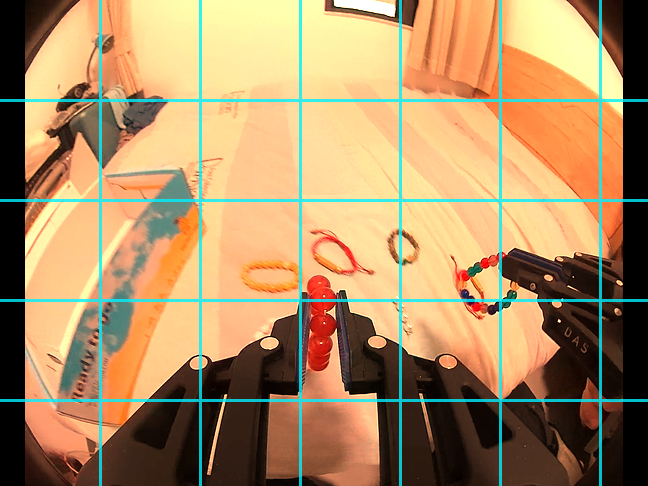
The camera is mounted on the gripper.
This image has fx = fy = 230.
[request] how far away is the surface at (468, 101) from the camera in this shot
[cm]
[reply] About 100.7 cm.
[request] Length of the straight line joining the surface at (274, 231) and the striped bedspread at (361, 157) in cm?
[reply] Around 31.7 cm.
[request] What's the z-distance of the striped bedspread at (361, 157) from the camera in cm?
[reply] Maybe 53.1 cm.
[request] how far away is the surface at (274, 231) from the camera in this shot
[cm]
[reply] 34.9 cm or so.
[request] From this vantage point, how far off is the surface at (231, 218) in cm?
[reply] Its depth is about 36.3 cm.
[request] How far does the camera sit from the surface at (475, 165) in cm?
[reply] About 58.0 cm.
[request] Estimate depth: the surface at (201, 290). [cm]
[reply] 27.3 cm or so.
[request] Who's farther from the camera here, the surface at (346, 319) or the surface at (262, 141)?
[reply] The surface at (262, 141) is the farther one.
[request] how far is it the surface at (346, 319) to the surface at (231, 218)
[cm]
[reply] approx 32.5 cm
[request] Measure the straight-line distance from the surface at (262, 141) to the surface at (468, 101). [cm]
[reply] Approximately 132.1 cm.
